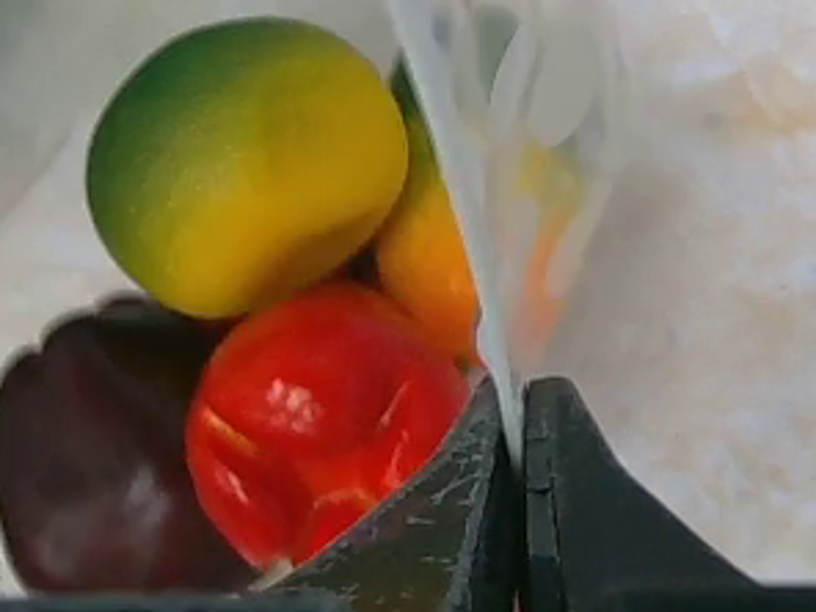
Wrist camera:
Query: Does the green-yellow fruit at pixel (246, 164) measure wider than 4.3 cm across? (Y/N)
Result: Y
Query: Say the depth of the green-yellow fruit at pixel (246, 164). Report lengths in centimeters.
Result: 23.5 cm.
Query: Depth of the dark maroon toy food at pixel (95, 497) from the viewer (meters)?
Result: I'd say 0.237 m.
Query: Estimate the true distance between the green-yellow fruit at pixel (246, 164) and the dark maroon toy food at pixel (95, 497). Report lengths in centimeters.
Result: Around 8.1 cm, point to point.
